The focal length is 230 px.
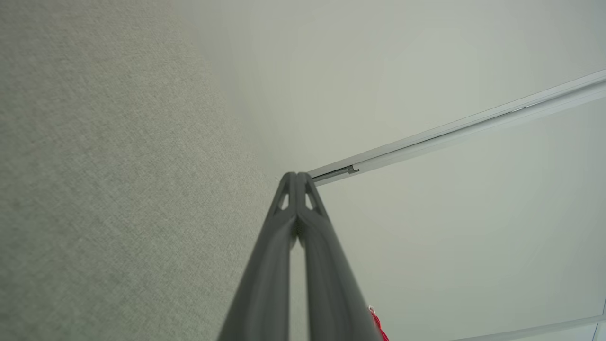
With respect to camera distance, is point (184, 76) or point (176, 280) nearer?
point (176, 280)

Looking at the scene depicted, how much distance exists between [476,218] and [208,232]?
0.745 metres

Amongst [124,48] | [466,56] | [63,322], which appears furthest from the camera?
[466,56]

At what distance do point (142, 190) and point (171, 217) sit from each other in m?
0.033

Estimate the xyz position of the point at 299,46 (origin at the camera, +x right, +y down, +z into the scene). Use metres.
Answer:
(-0.008, -0.284, 0.549)

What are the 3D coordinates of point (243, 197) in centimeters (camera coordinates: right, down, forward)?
(-7.8, 4.2, 30.0)

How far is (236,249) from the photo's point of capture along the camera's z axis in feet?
0.832

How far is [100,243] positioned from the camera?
0.467 feet

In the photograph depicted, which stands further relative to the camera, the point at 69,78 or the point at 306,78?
the point at 306,78

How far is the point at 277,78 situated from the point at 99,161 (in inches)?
19.10

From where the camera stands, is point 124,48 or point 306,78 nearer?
point 124,48

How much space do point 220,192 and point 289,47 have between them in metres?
0.430

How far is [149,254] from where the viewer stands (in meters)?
0.168

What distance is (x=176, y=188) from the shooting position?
0.208 metres

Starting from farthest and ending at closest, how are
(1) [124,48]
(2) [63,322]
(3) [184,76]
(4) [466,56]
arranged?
(4) [466,56] > (3) [184,76] > (1) [124,48] > (2) [63,322]

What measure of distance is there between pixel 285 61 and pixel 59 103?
48.6 centimetres

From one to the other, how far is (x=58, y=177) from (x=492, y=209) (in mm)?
869

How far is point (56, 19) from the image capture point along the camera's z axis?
6.20 inches

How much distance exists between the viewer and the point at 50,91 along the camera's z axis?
0.142 metres

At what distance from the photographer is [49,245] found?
120mm

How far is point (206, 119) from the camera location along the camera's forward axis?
289mm

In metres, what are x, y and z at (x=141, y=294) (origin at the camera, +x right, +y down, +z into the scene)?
(-0.111, 0.089, 0.154)

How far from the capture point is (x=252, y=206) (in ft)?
1.029
